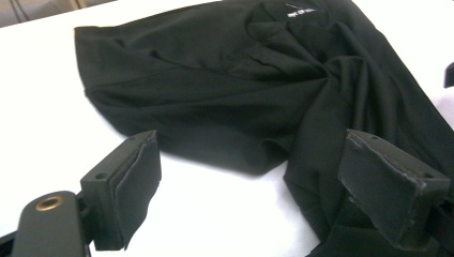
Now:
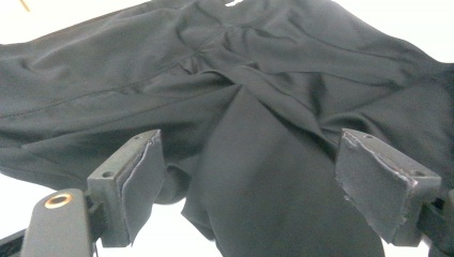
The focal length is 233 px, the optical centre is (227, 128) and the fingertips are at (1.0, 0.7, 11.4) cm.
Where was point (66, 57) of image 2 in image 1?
[154, 39]
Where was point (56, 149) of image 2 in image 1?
[170, 115]
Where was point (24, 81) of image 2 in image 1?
[124, 57]
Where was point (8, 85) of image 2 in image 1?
[112, 59]
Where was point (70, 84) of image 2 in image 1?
[160, 62]
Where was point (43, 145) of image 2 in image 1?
[158, 109]
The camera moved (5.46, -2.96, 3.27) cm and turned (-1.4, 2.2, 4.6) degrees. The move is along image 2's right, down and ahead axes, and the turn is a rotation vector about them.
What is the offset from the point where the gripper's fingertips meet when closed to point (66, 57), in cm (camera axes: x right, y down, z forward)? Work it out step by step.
Same point in image 1: (154, 39)
Lens distortion: small
Corrected for the turn = (154, 39) rotated by (1.4, -2.2, -4.6) degrees = (136, 38)
Parallax in x = 136 - 66 = 70 px
Pixels from centre = 136 - 227 = -91 px
Depth = (focal length * move right - pixels from centre * move ahead) / parallax = (233 * 5.46 - (-91) * 3.27) / 70 = (1272.18 - (-297.57)) / 70 = 1569.75 / 70 = 22.4 cm
Right of the camera = (x - centre x) * depth / focal length = (66 - 227) * 22.4 / 233 = -15.5 cm
Down from the camera = (y - centre y) * depth / focal length = (57 - 128) * 22.4 / 233 = -6.8 cm
Offset = (right, down, depth) - fingertips = (-15.5, -6.8, 22.4) - (1.0, 0.7, 11.4) = (-16.5, -7.5, 11.0) cm
Would the fingertips close on that exact spot? no
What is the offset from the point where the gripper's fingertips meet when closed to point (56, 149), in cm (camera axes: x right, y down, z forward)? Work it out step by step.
Same point in image 1: (170, 115)
Lens distortion: small
Corrected for the turn = (170, 115) rotated by (1.4, -2.2, -4.6) degrees = (159, 114)
Parallax in x = 159 - 56 = 103 px
Pixels from centre = 159 - 227 = -68 px
Depth = (focal length * move right - pixels from centre * move ahead) / parallax = (233 * 5.46 - (-68) * 3.27) / 103 = (1272.18 - (-222.36)) / 103 = 1494.54 / 103 = 14.5 cm
Right of the camera ~ -10.8 cm
Down from the camera ~ 1.3 cm
Offset = (right, down, depth) - fingertips = (-10.8, 1.3, 14.5) - (1.0, 0.7, 11.4) = (-11.8, 0.6, 3.1) cm
Would the fingertips close on that exact spot? no
